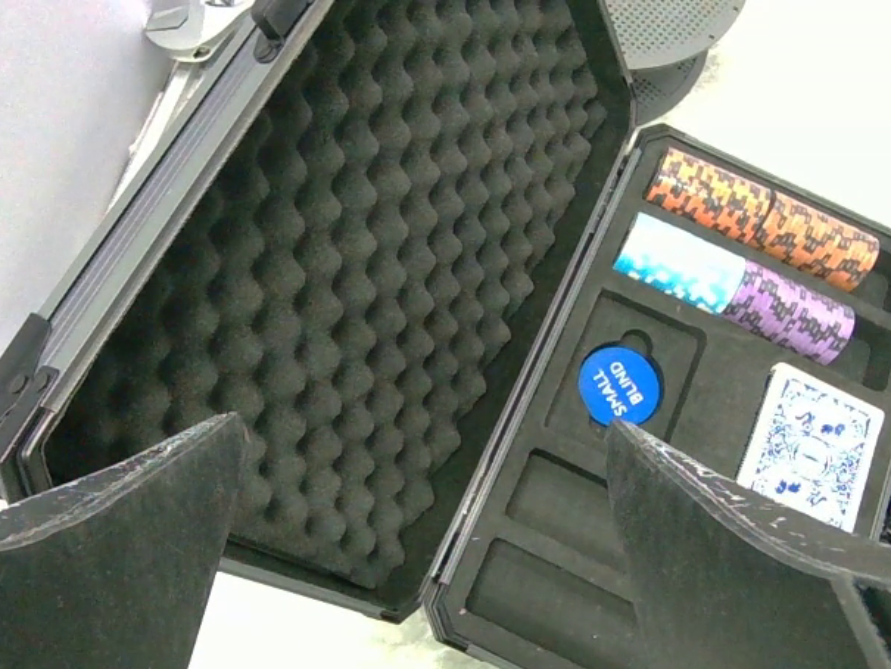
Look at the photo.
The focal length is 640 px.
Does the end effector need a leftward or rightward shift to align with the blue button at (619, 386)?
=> Looks like right.
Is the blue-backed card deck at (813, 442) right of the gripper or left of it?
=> Right for the blue-backed card deck at (813, 442).
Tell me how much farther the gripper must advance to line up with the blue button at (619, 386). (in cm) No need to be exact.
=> 14 cm ahead.
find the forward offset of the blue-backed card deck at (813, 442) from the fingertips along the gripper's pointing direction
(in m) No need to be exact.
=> Roughly 0.10 m ahead of the tips.
